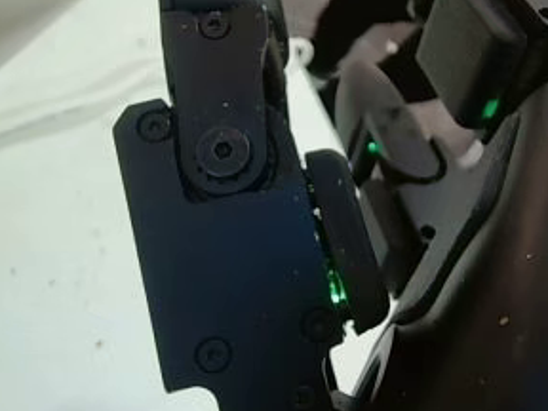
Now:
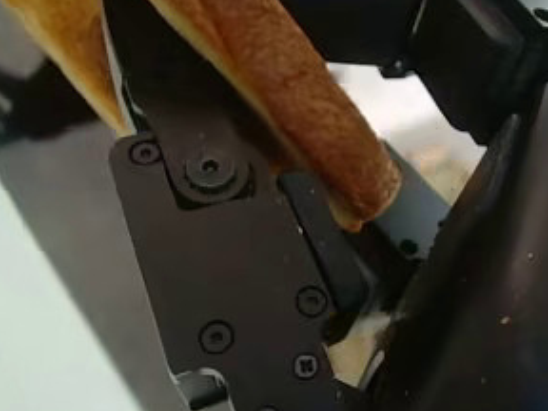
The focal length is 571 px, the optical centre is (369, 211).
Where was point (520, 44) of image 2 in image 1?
on the gripper
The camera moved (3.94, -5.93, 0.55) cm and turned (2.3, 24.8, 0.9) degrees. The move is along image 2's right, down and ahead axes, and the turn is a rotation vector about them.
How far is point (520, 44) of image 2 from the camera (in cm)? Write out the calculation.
In image 1: it moves with the camera, so can't triangulate
Depth ≈ 9.5 cm
